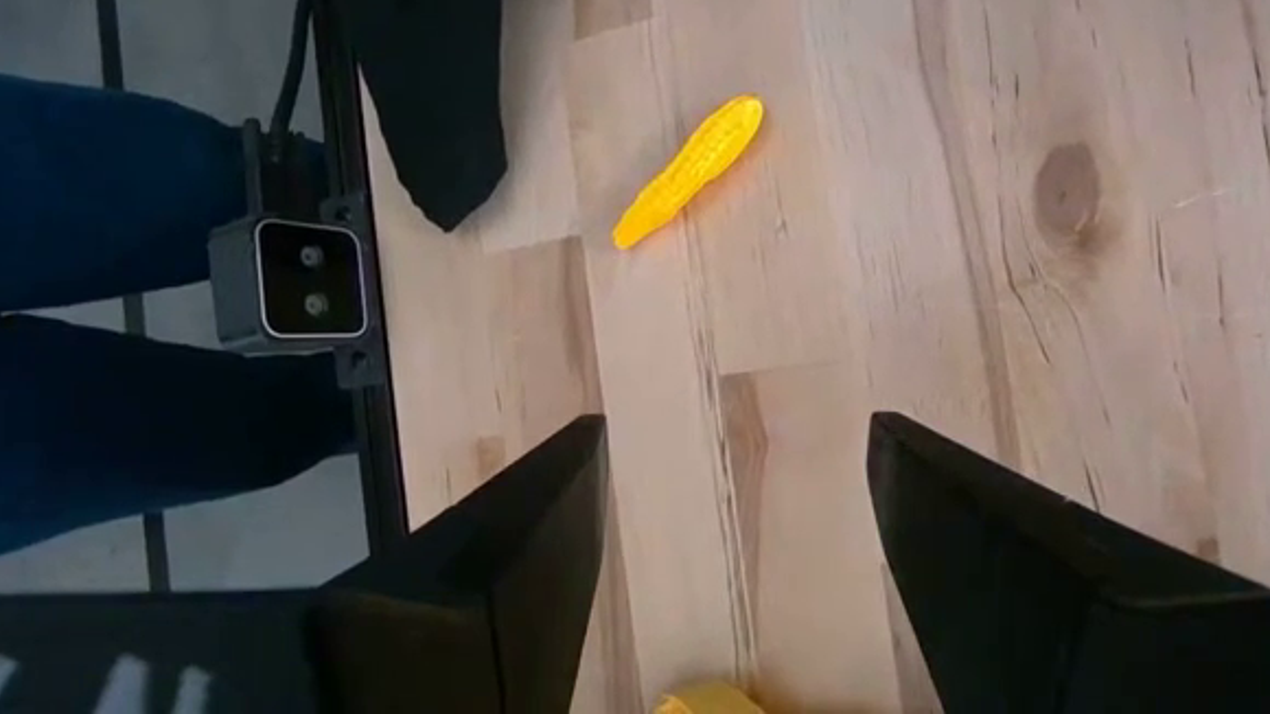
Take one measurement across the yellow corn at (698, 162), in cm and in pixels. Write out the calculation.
True size ≈ 6.5 cm
Endpoints: (616, 244), (759, 102)
Size in the image = √((759 − 616)² + (244 − 102)²) = 202 px
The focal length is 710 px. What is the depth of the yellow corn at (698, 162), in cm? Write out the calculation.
Distance from the camera = focal length × true size ÷ size in the image = 710 × 6.5 ÷ 202 = 22.8 cm
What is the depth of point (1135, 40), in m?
0.194
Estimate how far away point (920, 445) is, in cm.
9.1
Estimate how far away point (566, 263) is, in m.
0.258
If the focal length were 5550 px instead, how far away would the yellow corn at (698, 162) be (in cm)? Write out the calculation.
Distance from the camera = focal length × true size ÷ size in the image = 5550 × 6.5 ÷ 202 = 178.6 cm
